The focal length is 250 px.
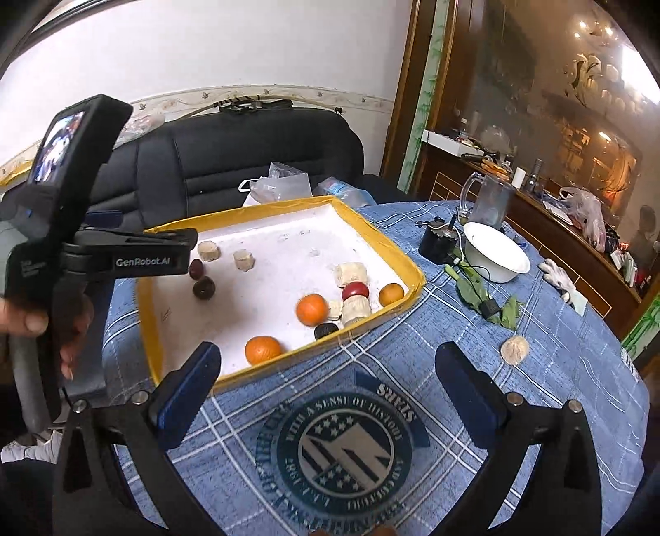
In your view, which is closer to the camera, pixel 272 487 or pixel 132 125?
pixel 272 487

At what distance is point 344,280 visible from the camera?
1.042 ft

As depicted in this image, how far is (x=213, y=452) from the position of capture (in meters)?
0.157

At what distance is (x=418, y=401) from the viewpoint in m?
0.221

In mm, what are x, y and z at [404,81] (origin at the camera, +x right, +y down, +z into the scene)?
(406, -999, 1002)

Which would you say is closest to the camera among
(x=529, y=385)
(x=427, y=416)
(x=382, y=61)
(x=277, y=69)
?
(x=427, y=416)

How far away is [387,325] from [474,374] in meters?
0.217

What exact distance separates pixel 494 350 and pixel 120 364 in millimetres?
446

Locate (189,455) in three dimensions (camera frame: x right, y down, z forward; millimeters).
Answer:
(-115, 154, 149)

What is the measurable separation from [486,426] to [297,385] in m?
0.189

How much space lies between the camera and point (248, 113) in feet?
2.881

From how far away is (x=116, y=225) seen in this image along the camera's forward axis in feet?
0.629

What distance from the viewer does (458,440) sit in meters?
0.186

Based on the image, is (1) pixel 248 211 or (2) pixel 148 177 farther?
(2) pixel 148 177

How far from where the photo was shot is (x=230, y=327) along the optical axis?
25.3 centimetres

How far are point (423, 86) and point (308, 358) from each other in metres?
1.466

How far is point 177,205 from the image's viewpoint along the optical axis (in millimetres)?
812

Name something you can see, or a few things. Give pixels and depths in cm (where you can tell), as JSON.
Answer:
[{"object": "dark fruit", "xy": [327, 330]}, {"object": "small orange fruit", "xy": [392, 294], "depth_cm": 29.5}, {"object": "yellow-edged tray", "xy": [412, 272], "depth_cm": 32.2}, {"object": "red fruit", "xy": [354, 291], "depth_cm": 28.9}, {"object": "blue checked tablecloth", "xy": [477, 360]}]
